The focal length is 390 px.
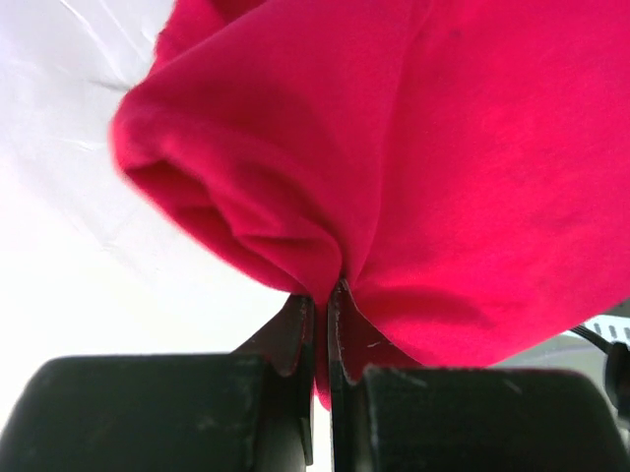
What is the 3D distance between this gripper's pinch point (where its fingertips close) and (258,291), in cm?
24.7

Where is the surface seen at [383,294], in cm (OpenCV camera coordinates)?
(3.3, 3.0, 19.9)

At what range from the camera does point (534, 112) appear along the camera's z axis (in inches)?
7.53

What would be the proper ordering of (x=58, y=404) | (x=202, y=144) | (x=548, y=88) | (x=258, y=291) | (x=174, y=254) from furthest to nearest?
(x=258, y=291) → (x=174, y=254) → (x=548, y=88) → (x=202, y=144) → (x=58, y=404)

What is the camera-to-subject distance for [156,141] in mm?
129

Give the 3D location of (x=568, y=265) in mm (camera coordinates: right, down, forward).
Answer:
(146, 17, 224)

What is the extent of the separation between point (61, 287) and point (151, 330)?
7.6 cm

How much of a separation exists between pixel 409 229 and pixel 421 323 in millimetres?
52

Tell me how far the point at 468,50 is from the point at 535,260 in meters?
0.121

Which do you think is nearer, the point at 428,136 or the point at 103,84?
the point at 428,136

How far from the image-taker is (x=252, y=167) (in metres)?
0.135

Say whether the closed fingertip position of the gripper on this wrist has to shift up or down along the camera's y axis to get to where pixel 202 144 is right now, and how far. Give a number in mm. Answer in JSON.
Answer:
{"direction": "up", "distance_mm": 51}

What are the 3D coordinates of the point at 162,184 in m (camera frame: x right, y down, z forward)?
(-0.057, -0.019, 0.138)

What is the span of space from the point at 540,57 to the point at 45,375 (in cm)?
21.9

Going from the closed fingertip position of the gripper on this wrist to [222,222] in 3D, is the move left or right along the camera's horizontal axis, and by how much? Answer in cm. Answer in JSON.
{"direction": "left", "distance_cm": 3.6}

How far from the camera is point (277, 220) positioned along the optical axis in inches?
5.24

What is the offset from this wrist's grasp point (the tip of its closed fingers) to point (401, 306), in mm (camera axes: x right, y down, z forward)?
(42, 18, 53)

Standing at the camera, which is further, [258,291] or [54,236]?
[258,291]

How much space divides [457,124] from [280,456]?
178 millimetres

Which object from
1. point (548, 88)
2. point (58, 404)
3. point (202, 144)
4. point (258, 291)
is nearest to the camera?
point (58, 404)

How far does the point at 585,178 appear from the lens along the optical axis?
205mm

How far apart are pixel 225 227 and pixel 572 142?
181 mm

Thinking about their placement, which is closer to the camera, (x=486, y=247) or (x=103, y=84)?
(x=486, y=247)

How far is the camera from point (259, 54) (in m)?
0.141

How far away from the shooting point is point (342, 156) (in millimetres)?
160

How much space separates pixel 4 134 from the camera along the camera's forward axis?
252 mm

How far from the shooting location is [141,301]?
313mm
